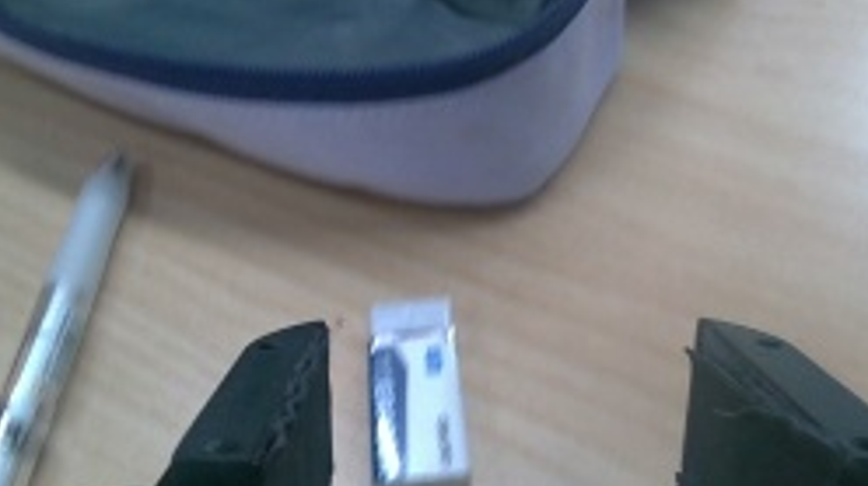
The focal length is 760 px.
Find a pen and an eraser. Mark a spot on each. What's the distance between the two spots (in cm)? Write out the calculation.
Pen: at (33, 407), depth ~ 15.5 cm
Eraser: at (421, 410), depth ~ 14.6 cm
Offset in the image plane ~ 8.0 cm
Depth offset = 15.5 - 14.6 = 0.9 cm
Total distance = sqrt(offset in the image plane**2 + depth offset**2) = sqrt(8.0**2 + 0.9**2) = 8.1 cm
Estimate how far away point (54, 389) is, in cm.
16.0
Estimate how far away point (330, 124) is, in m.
0.167
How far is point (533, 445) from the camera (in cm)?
15.3
